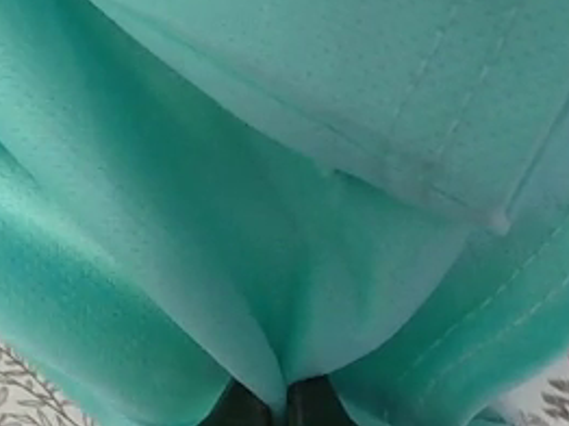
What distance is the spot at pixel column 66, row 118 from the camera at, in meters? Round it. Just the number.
0.11
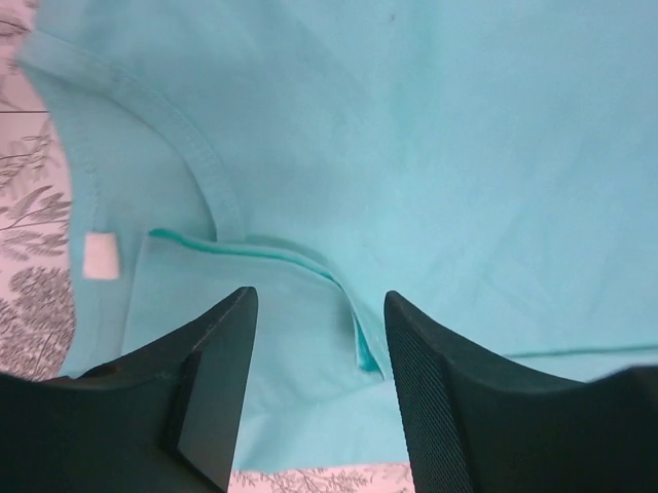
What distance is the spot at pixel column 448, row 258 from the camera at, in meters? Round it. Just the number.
0.23
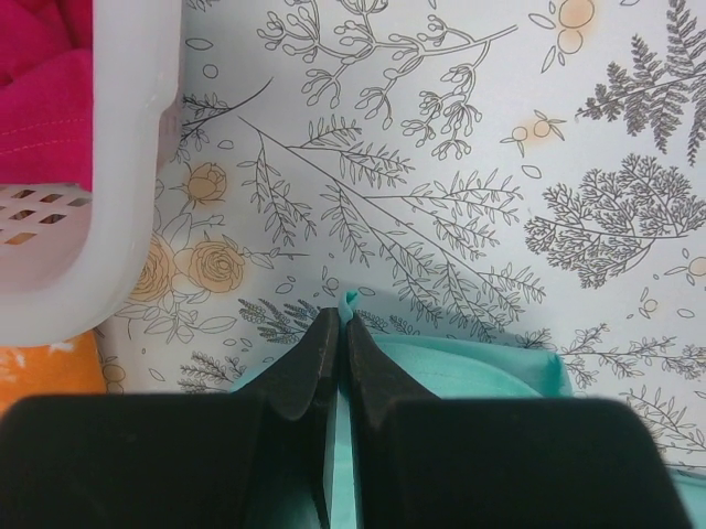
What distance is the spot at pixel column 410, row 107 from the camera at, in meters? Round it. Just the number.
0.18
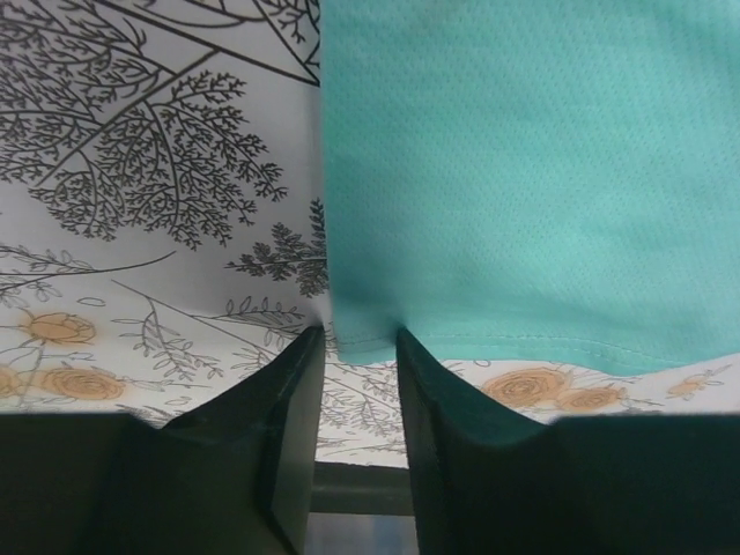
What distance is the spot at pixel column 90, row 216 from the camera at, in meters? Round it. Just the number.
0.10
